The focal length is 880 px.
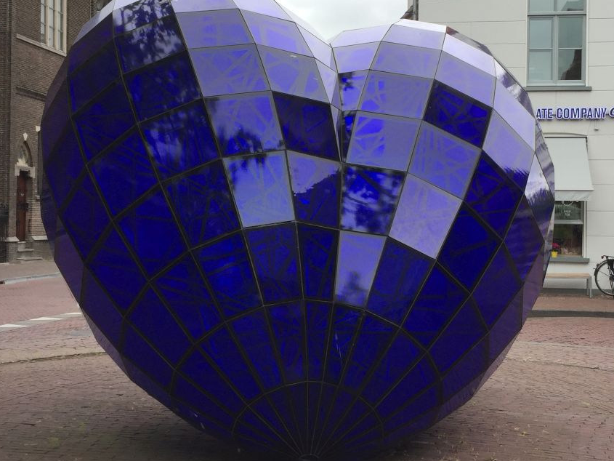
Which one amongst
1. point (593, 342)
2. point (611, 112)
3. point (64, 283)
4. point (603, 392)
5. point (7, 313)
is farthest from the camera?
point (64, 283)

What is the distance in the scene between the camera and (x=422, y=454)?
625cm

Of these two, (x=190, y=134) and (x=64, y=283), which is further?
(x=64, y=283)

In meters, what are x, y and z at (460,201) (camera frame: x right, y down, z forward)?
(0.95, -0.18, 5.42)

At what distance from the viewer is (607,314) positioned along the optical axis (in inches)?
677

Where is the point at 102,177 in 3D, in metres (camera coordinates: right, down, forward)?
(-1.27, -0.33, 5.46)

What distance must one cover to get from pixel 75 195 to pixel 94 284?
1.91 feet

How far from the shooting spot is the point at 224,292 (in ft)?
16.7

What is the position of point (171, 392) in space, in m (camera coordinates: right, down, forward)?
(-0.84, 1.01, 5.50)

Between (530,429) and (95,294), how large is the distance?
12.3ft

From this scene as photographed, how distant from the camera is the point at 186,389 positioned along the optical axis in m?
5.40

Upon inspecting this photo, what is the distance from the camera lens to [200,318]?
16.9 feet

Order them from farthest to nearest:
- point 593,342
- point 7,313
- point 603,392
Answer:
point 7,313 → point 593,342 → point 603,392

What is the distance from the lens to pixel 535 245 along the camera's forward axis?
5.96 metres

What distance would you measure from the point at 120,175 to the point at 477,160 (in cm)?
223

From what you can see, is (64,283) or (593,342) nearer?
(593,342)

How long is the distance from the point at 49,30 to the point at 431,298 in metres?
34.6

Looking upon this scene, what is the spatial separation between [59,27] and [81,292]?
3424 centimetres

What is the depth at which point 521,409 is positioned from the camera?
8043 mm

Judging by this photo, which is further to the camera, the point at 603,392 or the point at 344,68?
the point at 603,392

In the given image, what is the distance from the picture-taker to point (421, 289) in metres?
5.26

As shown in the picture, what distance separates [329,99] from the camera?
5461 mm

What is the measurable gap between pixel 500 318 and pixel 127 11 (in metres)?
3.16
